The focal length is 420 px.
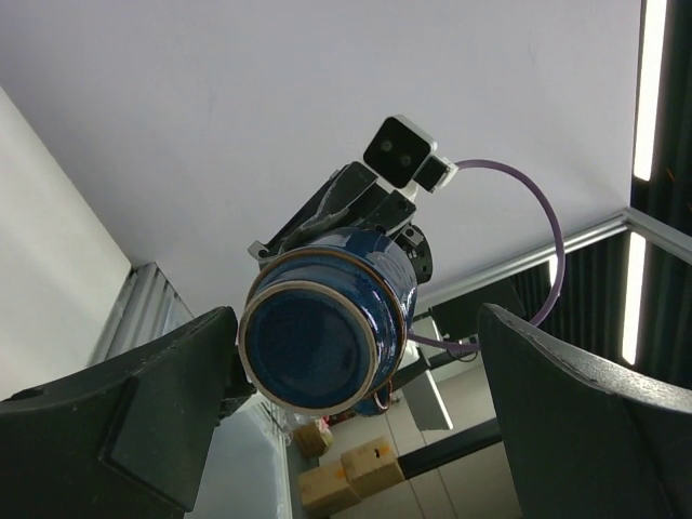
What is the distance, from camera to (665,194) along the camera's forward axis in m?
2.37

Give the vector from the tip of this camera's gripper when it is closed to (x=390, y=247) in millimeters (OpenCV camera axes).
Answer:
(17, -25, 46)

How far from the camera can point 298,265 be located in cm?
14.8

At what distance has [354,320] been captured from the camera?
0.13 meters

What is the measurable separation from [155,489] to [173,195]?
663 millimetres

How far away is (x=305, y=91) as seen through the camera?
2.125 feet

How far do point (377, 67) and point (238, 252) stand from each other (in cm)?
39.2

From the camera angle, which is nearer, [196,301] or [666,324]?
[196,301]

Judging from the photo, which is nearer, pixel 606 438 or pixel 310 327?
pixel 606 438

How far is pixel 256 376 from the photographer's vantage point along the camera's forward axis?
0.14 meters

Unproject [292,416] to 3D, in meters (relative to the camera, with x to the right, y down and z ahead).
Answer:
(-0.151, 0.399, 1.074)

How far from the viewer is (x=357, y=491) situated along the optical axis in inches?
149.23

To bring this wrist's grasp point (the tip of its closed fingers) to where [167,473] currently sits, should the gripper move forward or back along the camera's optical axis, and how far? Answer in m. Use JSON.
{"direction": "back", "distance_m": 0.051}

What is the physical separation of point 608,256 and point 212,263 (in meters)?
3.07

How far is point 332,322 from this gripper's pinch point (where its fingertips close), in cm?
1.7

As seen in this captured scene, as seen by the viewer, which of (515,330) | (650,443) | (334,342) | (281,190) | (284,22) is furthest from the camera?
(281,190)

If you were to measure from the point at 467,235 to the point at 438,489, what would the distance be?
12.215ft

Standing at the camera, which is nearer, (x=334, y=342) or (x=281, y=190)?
(x=334, y=342)

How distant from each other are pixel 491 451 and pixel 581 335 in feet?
4.47

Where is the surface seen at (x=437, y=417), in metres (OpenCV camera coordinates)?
(0.210, 0.385, 1.030)

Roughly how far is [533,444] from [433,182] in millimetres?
241

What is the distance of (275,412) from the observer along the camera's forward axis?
3.519 feet

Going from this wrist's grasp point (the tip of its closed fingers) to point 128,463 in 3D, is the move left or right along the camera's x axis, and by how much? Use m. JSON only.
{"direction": "left", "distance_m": 0.045}

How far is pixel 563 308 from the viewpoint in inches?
152.61

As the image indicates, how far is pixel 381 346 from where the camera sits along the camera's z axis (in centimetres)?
13.7

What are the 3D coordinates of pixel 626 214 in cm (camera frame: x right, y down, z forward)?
(58.9, -9.8, 89.6)

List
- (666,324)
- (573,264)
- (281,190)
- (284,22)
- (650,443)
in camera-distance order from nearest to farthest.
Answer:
(650,443) → (284,22) → (281,190) → (666,324) → (573,264)
